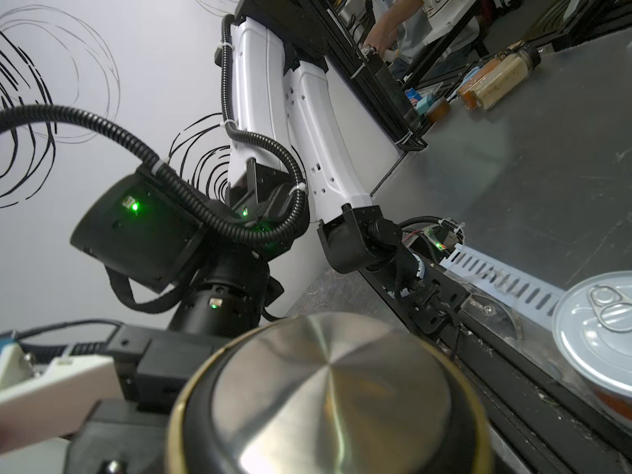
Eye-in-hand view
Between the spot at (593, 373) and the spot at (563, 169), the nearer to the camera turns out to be the spot at (593, 373).
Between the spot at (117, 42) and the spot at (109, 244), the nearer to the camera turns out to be the spot at (109, 244).
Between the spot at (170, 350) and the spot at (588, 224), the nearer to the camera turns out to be the spot at (170, 350).
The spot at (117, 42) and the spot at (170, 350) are 61 centimetres apart.
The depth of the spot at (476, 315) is 29 centimetres.
